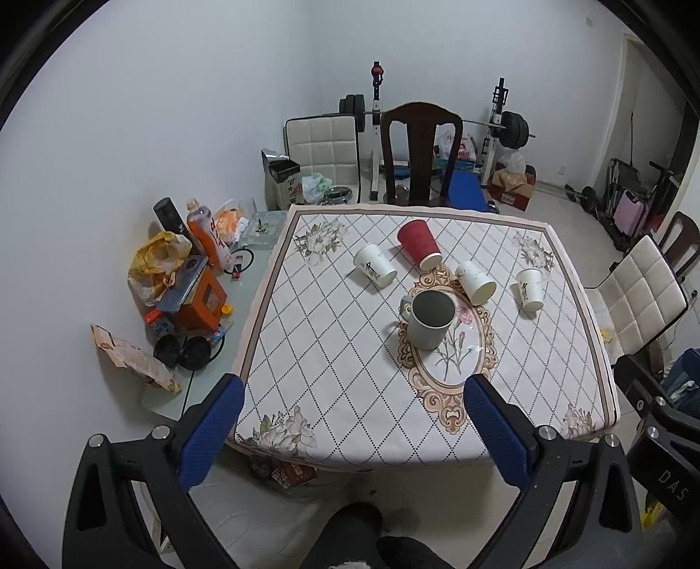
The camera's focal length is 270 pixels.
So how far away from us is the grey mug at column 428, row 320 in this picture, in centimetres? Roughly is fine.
50
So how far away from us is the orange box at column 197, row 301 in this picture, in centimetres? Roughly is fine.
51
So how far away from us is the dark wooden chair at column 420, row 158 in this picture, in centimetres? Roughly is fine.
123
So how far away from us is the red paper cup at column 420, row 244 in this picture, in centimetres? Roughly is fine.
62
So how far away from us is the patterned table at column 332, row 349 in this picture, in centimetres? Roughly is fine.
54
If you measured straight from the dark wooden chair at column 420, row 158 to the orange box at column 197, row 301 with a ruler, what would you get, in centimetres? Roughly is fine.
123
